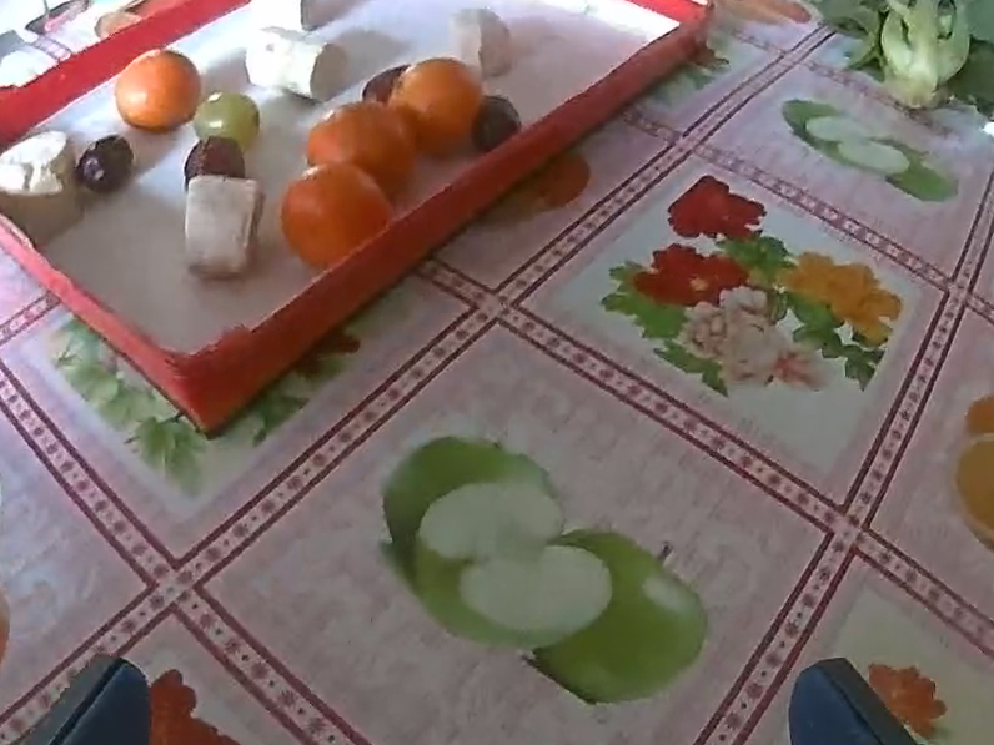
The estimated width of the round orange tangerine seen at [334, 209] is thirty-one millimetres.
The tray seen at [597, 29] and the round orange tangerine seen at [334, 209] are two hundred seven millimetres apart.
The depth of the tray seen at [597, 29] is three hundred thirty-one millimetres.
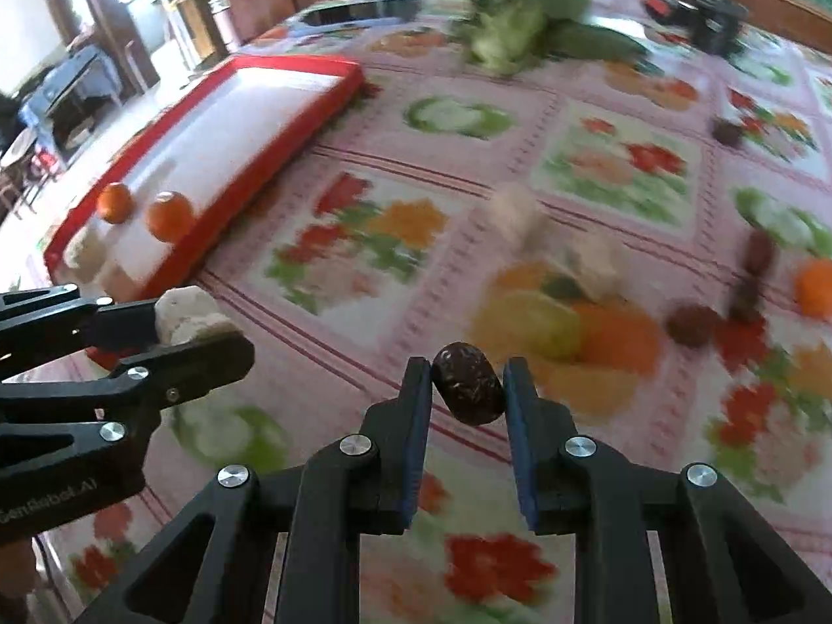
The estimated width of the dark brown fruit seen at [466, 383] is seventeen millimetres.
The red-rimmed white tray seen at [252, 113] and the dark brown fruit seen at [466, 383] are three hundred thirty-two millimetres apart.
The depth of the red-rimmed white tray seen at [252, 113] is three hundred eighteen millimetres.
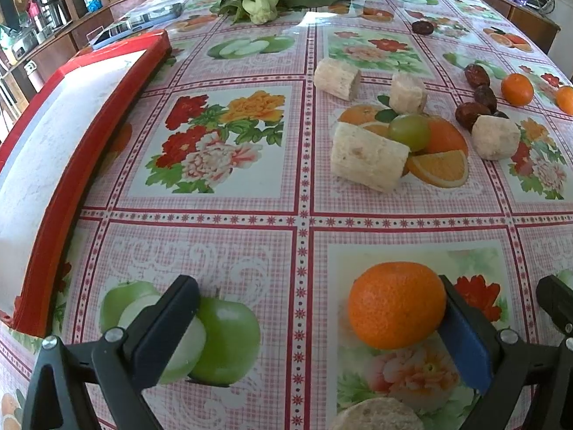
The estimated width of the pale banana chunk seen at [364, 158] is thirty-five millimetres.
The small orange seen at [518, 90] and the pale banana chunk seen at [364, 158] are one hundred eighty-five millimetres apart.
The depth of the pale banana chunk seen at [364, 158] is one hundred twenty millimetres.
